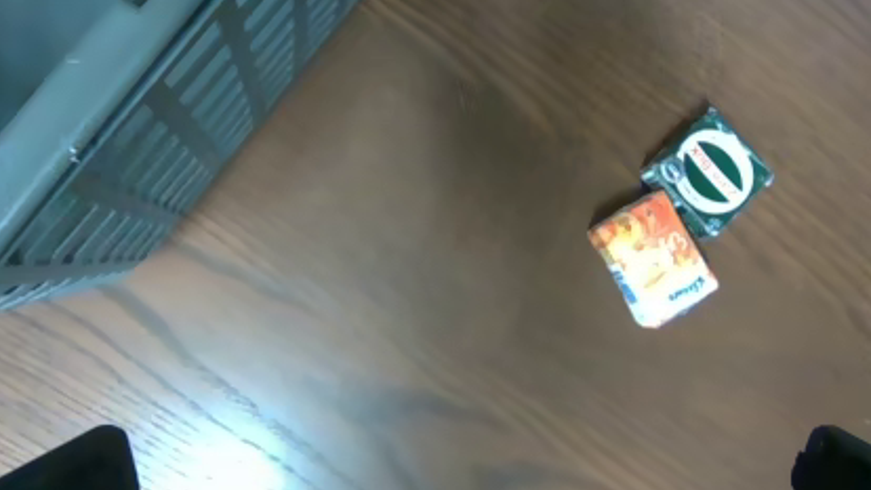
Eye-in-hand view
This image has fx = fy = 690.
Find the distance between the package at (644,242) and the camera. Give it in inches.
roughly 16.9 in
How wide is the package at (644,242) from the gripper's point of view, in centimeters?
roughly 5.4 cm
